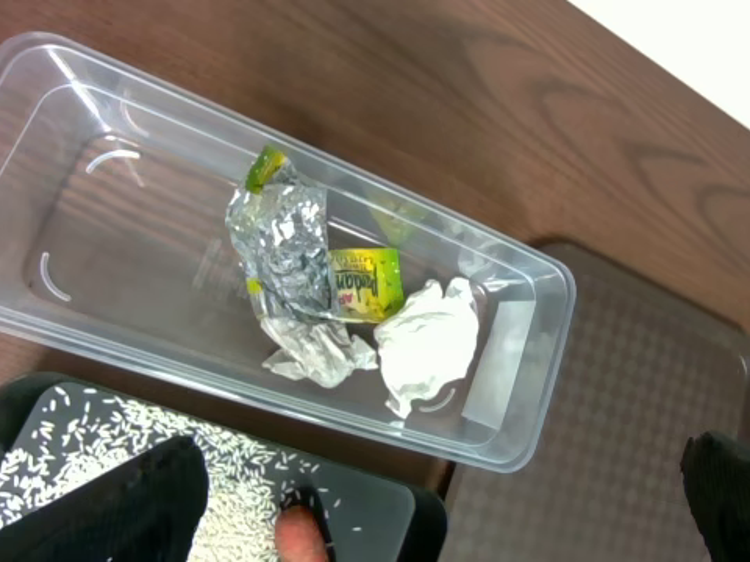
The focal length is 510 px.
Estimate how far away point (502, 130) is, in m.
0.429
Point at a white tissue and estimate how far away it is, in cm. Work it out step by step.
Position in the image: (425, 337)
Edge pixels: (385, 382), (474, 303)
Apparent size = √((474 - 385)² + (382 - 303)²) = 119 px
Actual size ≈ 8.8 cm
Depth = focal length × actual size / apparent size = 510 × 8.8 / 119 = 37.7 cm
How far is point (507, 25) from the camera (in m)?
0.440
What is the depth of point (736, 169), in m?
0.531
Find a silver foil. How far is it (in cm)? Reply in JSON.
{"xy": [275, 219], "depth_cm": 27.4}
